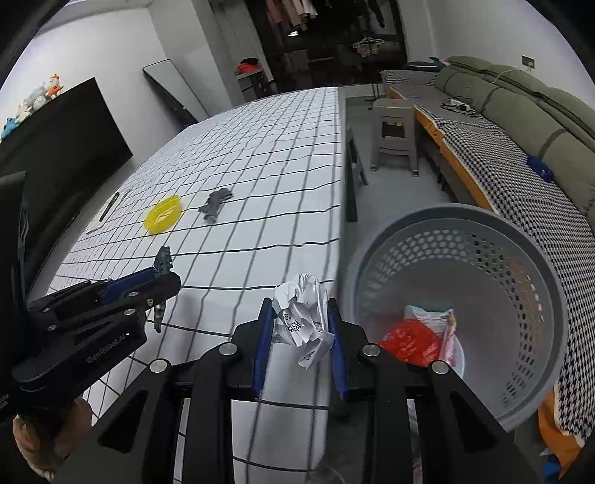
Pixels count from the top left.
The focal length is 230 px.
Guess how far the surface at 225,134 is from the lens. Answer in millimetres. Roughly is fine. 593
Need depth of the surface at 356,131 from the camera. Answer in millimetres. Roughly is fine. 2093
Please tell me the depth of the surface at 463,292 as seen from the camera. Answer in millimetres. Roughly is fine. 297
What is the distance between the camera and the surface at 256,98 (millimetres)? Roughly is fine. 2622
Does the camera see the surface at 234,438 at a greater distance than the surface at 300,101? no
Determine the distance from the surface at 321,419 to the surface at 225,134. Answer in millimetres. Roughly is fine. 704
